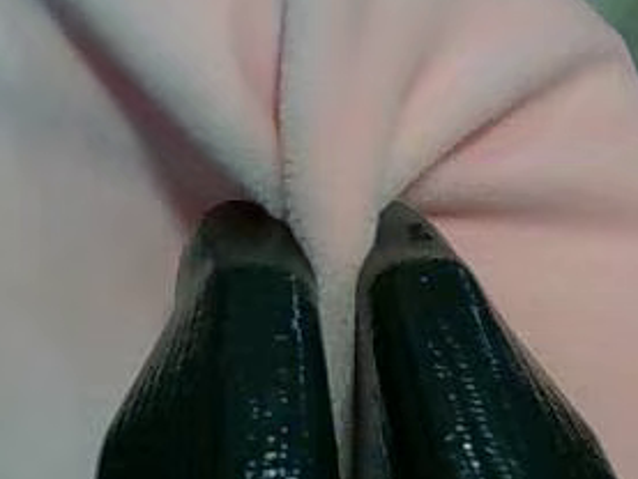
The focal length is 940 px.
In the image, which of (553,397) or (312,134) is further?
(312,134)

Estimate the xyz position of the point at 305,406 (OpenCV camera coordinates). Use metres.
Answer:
(-0.001, 0.012, 0.068)

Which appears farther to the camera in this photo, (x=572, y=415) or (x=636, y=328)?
(x=636, y=328)

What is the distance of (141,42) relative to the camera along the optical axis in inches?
4.39

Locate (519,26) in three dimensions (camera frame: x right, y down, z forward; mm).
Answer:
(27, -30, 131)

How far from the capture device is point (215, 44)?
0.350 feet

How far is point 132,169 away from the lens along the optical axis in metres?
0.122

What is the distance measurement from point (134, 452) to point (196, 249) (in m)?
0.023

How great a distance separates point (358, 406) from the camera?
79mm

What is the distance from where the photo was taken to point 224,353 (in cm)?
7.0

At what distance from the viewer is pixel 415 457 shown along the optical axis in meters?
0.067

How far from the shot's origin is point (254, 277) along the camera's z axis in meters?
0.076

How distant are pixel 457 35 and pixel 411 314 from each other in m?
0.059

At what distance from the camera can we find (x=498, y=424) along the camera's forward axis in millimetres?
67

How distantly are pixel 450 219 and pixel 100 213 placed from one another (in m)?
0.046

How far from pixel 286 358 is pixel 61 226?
68mm

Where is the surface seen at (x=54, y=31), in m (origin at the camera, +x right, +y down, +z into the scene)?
(-0.039, -0.030, 0.130)

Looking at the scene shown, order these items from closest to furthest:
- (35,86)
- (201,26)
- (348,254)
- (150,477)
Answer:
(150,477) → (348,254) → (201,26) → (35,86)

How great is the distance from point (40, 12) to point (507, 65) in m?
0.067

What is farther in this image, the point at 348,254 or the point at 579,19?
the point at 579,19

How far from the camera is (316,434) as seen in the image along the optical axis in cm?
6.7

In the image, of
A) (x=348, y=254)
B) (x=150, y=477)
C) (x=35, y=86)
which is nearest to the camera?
(x=150, y=477)
